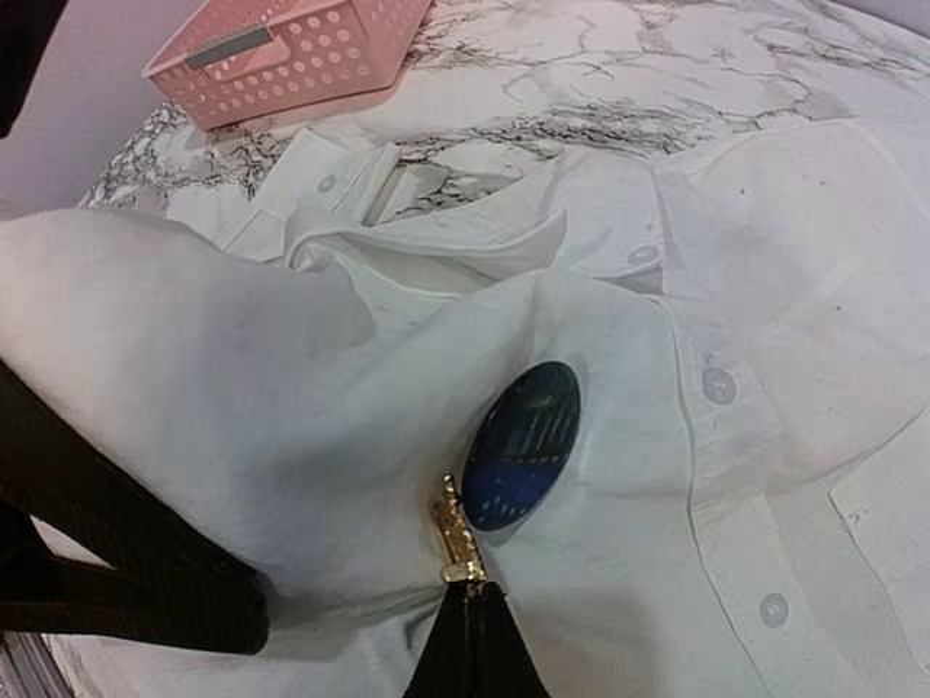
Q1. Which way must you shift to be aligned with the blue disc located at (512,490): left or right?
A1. right

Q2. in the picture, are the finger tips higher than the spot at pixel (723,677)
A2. yes

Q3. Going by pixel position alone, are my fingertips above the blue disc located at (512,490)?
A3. no

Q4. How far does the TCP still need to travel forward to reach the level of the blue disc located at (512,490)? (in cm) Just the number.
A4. 5

